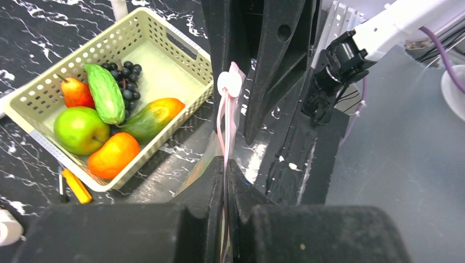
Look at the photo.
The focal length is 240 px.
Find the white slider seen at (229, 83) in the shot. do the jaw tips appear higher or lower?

lower

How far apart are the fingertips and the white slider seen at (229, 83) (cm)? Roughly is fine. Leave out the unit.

5

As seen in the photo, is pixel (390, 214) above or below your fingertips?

below

